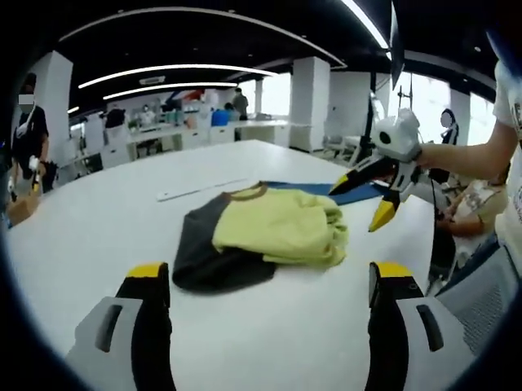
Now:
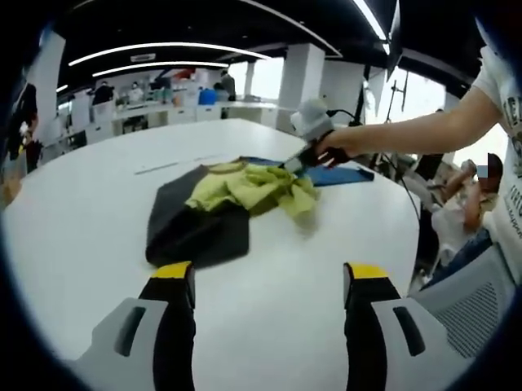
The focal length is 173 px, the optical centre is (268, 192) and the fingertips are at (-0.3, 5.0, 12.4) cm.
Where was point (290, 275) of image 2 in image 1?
[312, 293]
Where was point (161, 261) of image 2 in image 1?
[189, 285]
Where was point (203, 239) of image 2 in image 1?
[231, 265]
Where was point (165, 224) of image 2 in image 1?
[194, 251]
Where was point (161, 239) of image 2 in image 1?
[189, 266]
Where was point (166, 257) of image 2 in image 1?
[194, 281]
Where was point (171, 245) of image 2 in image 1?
[200, 271]
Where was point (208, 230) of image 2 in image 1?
[235, 256]
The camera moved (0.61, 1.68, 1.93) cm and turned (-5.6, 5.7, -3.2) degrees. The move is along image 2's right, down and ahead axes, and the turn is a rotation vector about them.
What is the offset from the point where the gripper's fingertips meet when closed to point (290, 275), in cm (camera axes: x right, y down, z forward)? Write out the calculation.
Match in image 1: (312, 293)
Lens distortion: too large to triangulate
Estimated depth ≈ 20.4 cm
Right of the camera ≈ 2.9 cm
Down from the camera ≈ 10.7 cm
Offset = (right, down, depth) - fingertips = (2.9, 10.7, 20.4) - (-0.3, 5.0, 12.4) = (3.2, 5.7, 8.0) cm
Between the fingers? no
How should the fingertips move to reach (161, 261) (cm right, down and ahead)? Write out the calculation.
Match in image 1: (189, 285)
Lens distortion: too large to triangulate
Estimated depth ≈ 18.0 cm
Right of the camera ≈ -13.8 cm
Down from the camera ≈ 9.0 cm
Offset = (right, down, depth) - fingertips = (-13.8, 9.0, 18.0) - (-0.3, 5.0, 12.4) = (-13.5, 4.0, 5.6) cm
Between the fingers? no
